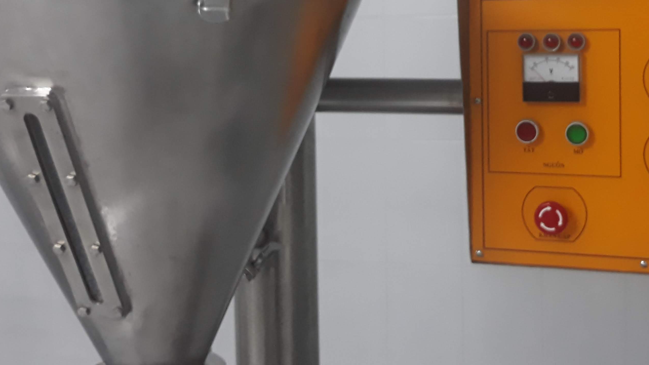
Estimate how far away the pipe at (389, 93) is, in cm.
113.1
